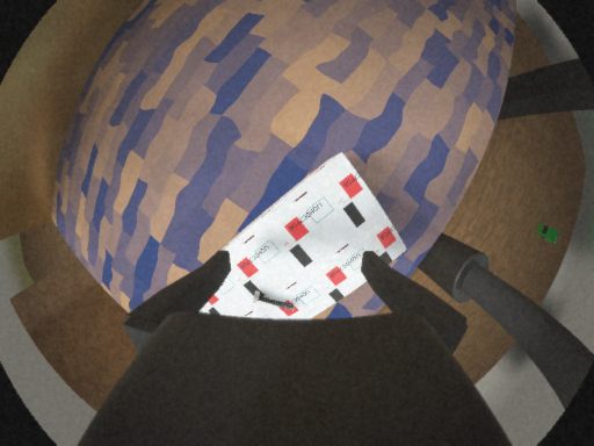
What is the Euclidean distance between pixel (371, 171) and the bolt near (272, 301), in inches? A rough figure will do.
The 3D distance between pixel (371, 171) and the bolt near (272, 301) comes to 7 inches.
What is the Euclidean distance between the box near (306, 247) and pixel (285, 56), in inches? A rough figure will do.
The 3D distance between the box near (306, 247) and pixel (285, 56) comes to 9 inches.
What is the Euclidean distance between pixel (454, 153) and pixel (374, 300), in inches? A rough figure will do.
The 3D distance between pixel (454, 153) and pixel (374, 300) comes to 9 inches.
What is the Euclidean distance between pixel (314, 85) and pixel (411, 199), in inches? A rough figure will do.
The 3D distance between pixel (314, 85) and pixel (411, 199) comes to 7 inches.
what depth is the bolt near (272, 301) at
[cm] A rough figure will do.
Seen from the camera, the bolt near (272, 301) lies at a depth of 17 centimetres.
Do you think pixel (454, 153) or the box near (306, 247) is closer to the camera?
Of pixel (454, 153) and the box near (306, 247), the one in front from the camera's view is the box near (306, 247).
